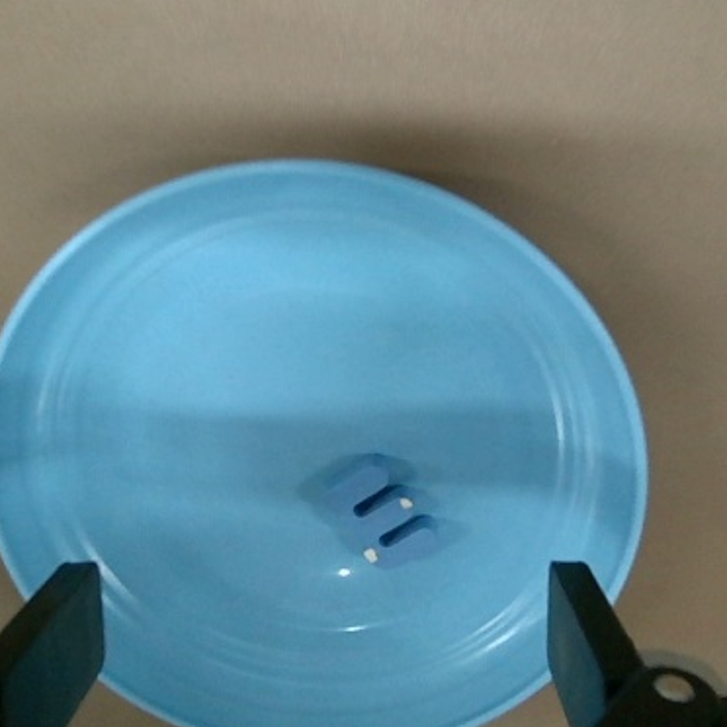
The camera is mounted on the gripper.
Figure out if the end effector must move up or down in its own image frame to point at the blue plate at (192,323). up
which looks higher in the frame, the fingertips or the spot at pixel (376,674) the fingertips
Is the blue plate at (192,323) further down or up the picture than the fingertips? up
